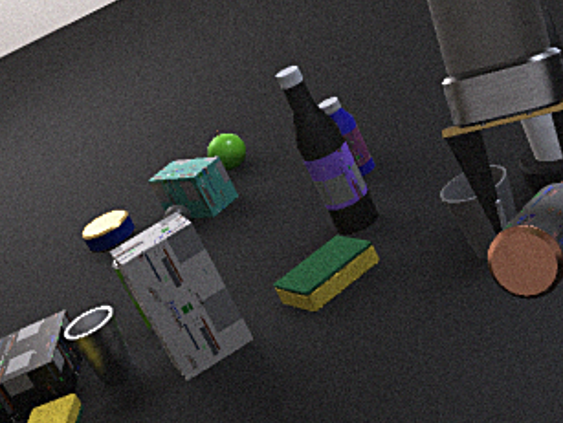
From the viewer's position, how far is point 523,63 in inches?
32.13

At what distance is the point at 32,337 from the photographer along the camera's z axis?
5.097ft

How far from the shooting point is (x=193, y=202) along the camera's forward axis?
184.1 cm

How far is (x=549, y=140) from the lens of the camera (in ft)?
4.534

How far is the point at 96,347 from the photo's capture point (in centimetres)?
142.3

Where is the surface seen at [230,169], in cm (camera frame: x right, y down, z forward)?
(-8.8, -7.2, 198.1)

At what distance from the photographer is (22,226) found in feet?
7.381

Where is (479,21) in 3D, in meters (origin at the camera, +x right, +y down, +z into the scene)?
(0.135, -0.131, 0.808)

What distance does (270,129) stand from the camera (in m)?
2.099

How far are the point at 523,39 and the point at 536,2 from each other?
3.2 cm

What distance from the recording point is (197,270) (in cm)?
135.7
